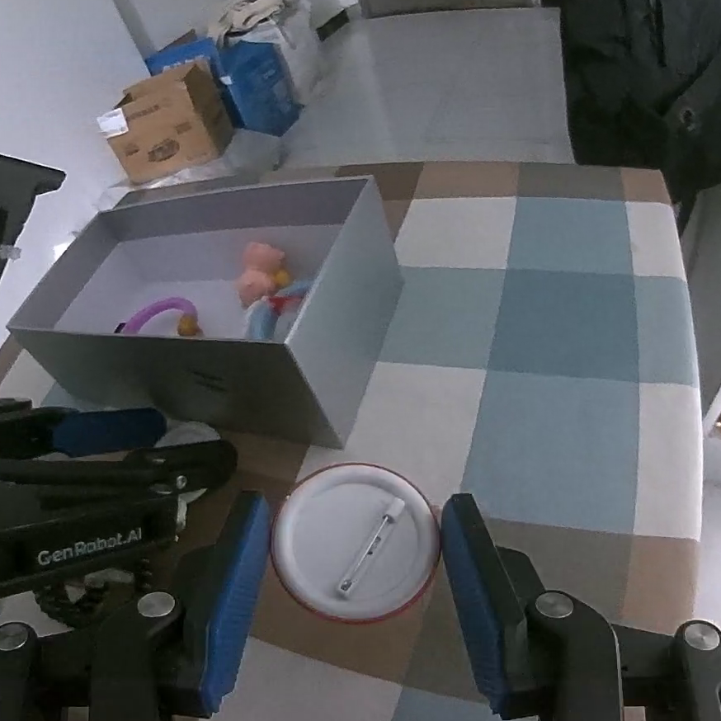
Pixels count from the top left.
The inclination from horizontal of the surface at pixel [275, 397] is 90°.
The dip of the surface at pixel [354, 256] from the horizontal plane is 89°.
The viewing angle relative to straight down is 42°.
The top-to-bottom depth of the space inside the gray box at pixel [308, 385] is 6.0 cm.
